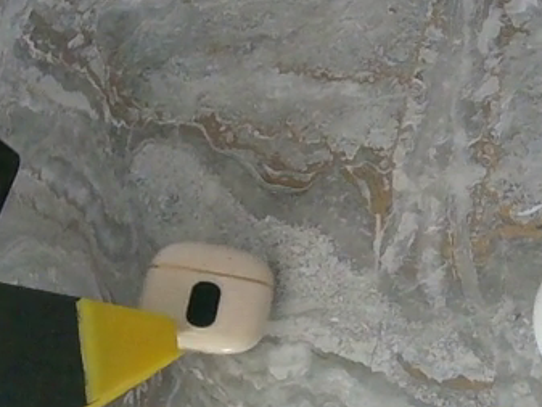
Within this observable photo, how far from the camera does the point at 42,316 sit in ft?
0.730

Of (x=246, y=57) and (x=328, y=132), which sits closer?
(x=328, y=132)

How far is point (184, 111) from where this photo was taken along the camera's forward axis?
1.109 feet

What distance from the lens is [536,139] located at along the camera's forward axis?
0.215 meters

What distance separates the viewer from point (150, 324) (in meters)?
0.247

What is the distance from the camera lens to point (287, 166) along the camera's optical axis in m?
0.290

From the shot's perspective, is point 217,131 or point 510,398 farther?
point 217,131

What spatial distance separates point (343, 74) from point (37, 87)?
241 mm

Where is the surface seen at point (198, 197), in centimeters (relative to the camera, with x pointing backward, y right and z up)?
(-32.4, -3.5, 0.3)

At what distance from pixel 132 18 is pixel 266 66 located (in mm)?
112

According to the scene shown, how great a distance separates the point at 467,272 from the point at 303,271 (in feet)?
0.253

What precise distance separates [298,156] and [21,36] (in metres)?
0.262

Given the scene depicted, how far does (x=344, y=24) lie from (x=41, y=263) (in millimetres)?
246

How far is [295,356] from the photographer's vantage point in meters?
0.276

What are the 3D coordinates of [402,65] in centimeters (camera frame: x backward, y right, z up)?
(-25.5, 5.5, 5.7)

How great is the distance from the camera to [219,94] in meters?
0.322

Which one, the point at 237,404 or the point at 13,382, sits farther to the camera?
the point at 237,404

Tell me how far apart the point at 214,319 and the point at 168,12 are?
0.176 meters

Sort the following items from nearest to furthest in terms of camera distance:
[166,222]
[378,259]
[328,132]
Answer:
[378,259] → [328,132] → [166,222]

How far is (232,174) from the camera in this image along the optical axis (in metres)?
0.311

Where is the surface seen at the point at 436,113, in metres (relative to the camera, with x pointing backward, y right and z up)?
(-0.243, 0.066, 0.036)

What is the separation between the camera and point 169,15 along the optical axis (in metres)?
0.354

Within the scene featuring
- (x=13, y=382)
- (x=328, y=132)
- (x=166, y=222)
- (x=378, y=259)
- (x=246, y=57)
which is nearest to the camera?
(x=13, y=382)
